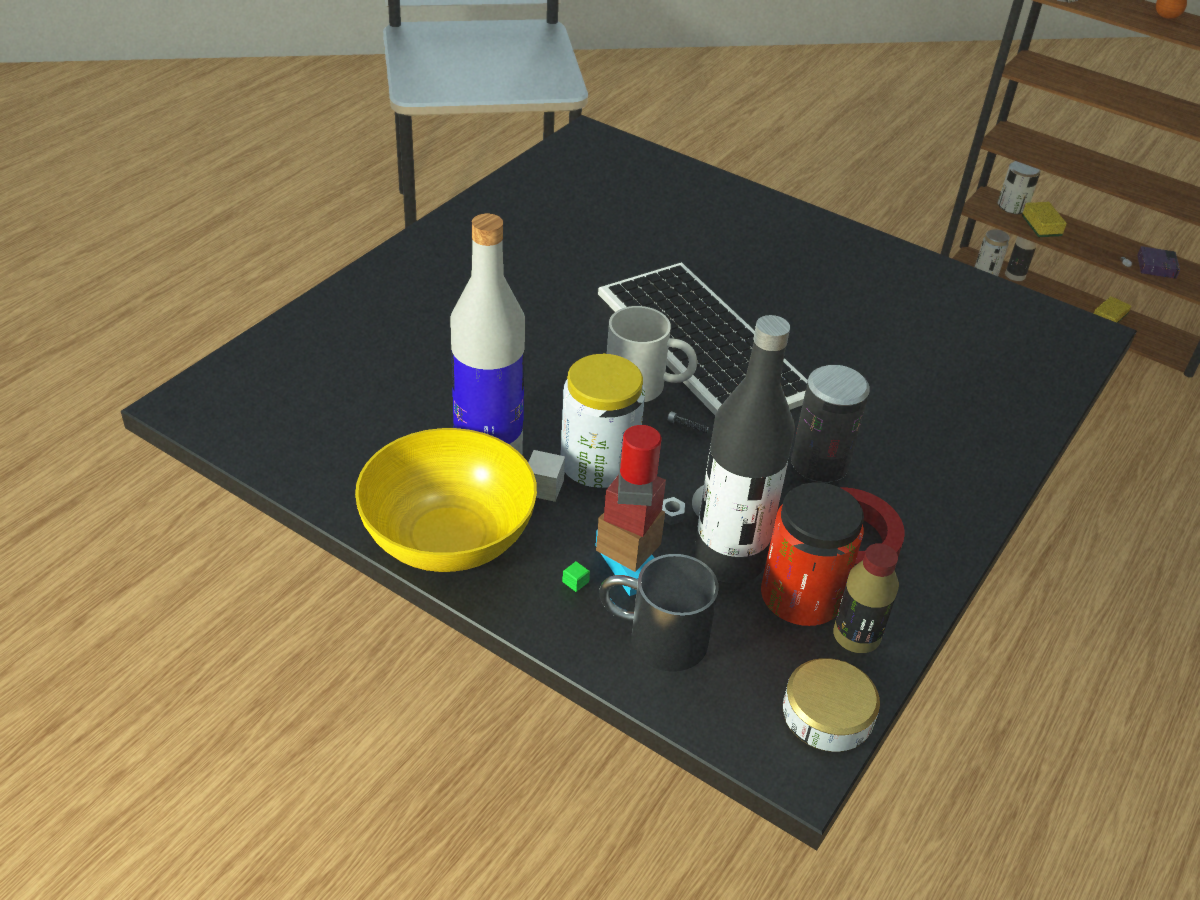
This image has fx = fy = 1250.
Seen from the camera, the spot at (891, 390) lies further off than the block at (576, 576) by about 0.27 m.
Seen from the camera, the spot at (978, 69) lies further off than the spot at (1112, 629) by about 1.71 m.
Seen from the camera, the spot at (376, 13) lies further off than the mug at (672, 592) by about 2.57 m.
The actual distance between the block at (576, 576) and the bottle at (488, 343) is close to 0.25 m.
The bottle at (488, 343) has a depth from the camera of 1.25 m.
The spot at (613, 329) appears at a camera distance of 1.44 m.
